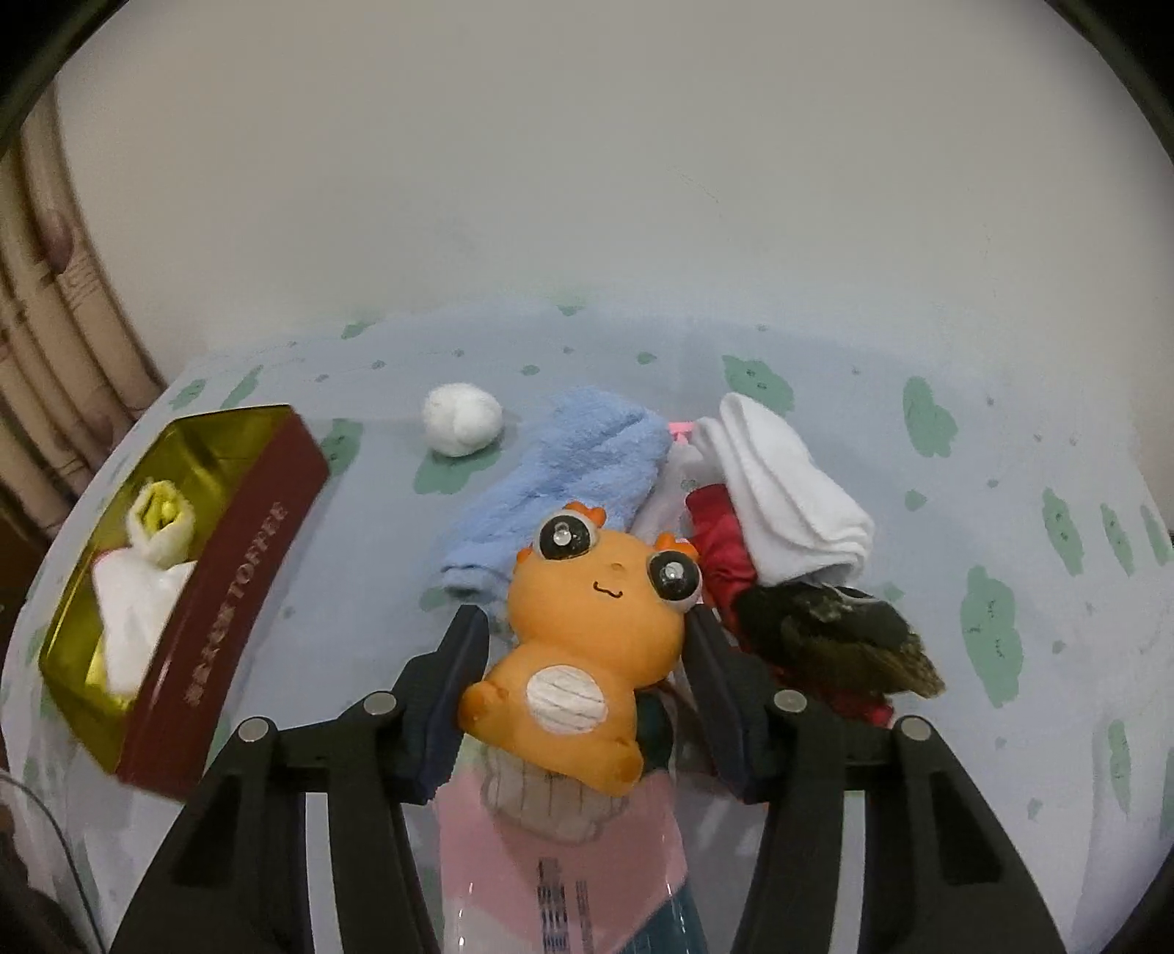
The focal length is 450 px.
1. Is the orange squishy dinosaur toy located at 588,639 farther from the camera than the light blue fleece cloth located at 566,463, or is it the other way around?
The light blue fleece cloth.
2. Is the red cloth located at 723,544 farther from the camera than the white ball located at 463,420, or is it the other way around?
The white ball.
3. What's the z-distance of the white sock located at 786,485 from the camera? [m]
0.151 m.
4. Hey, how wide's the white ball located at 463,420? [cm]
4.3 cm.
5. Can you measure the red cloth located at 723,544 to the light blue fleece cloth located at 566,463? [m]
0.070 m.
